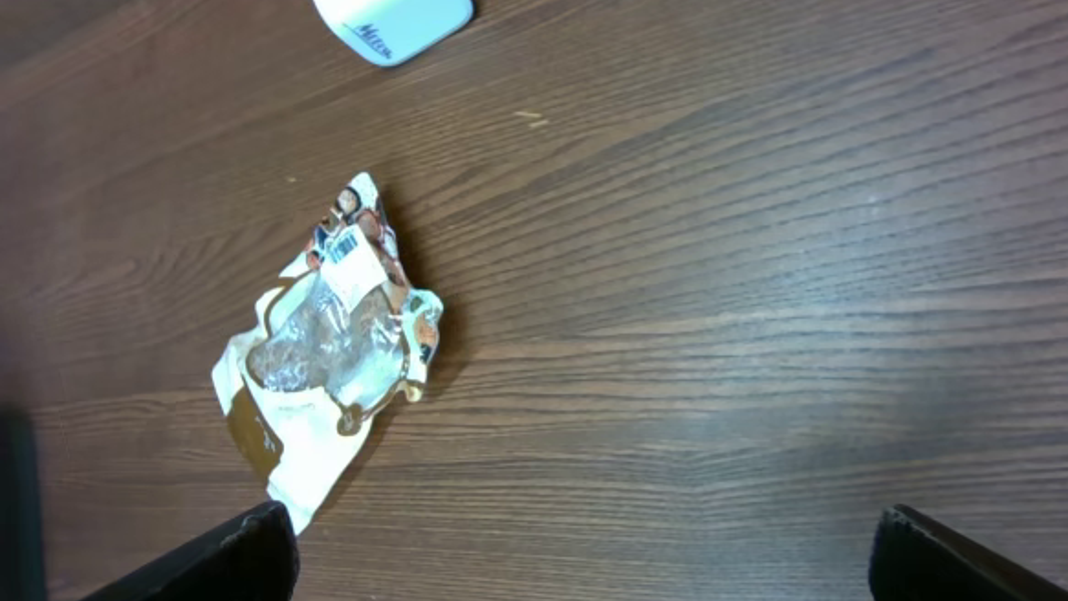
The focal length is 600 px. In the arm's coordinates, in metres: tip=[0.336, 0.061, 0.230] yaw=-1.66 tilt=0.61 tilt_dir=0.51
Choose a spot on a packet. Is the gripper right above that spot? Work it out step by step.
Packet: at (336, 350)
Where the gripper would land: (749, 412)
Offset right in the picture ≈ -0.267 m
Offset up in the picture ≈ 0.032 m
Picture right, in the arm's axes = (cos(yaw), sin(yaw)) = (cos(-1.66), sin(-1.66)) = (-0.089, -0.996)
Picture up, in the arm's axes = (-sin(yaw), cos(yaw)) = (0.996, -0.089)
Move = offset right × picture right + offset up × picture up = -0.267 × (-0.089, -0.996) + 0.032 × (0.996, -0.089) = (0.056, 0.263) m
Goal = tip + move = (0.336, 0.061) + (0.056, 0.263) = (0.392, 0.324) m
Length of the move = √(0.056² + 0.263²) = 0.269 m
Lined up (within 0.02 m)? 0.269 ≥ 0.02, so no
